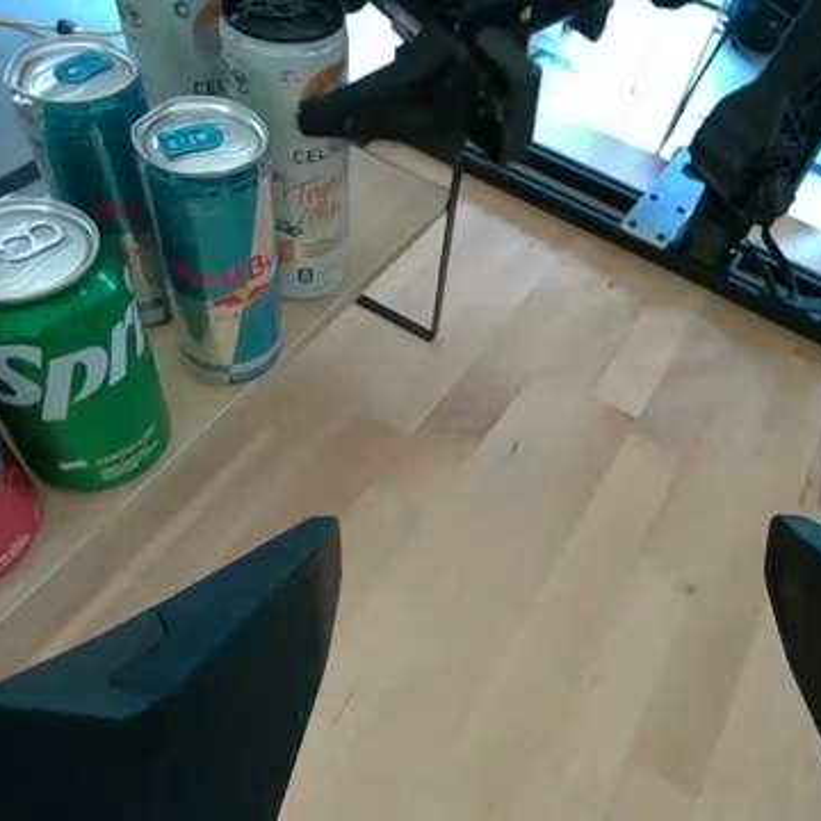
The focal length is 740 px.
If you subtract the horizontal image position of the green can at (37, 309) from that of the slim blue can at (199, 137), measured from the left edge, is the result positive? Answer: yes
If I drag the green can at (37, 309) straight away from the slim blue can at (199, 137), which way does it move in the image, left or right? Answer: left
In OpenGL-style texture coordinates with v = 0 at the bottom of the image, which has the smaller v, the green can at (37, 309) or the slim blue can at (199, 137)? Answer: the green can
